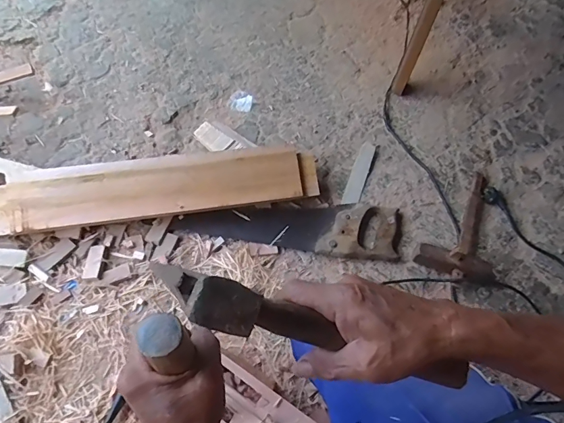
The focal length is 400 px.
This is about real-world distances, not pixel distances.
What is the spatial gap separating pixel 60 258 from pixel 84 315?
0.127 meters

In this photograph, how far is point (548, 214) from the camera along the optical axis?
2.838 ft

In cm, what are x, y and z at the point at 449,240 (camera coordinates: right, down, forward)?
(35.3, 6.2, 82.1)

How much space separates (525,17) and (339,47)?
0.554m

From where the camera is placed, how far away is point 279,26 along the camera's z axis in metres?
1.066

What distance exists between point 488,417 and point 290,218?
0.506 meters

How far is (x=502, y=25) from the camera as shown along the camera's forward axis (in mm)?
1111

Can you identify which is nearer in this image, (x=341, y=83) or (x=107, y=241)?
(x=107, y=241)

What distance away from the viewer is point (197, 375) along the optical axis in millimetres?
326

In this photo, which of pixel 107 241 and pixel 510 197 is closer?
pixel 107 241

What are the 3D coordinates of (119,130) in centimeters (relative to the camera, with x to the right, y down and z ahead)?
(-36.5, -18.1, 92.1)

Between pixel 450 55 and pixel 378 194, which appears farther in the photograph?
pixel 450 55

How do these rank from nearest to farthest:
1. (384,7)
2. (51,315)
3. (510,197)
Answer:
(51,315), (510,197), (384,7)

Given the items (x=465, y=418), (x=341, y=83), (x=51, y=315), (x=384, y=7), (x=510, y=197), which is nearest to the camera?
(x=465, y=418)

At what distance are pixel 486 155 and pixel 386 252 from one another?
36.7 centimetres

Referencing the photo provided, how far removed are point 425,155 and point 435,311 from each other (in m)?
0.678

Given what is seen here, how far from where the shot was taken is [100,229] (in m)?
0.809

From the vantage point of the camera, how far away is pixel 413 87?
0.994 m

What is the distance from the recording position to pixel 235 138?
0.886 metres

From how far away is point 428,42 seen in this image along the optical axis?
104.9cm

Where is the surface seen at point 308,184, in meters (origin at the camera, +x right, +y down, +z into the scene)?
(0.056, -0.056, 0.830)

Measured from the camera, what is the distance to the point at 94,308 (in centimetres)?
73.0

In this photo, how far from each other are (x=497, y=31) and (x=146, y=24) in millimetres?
945
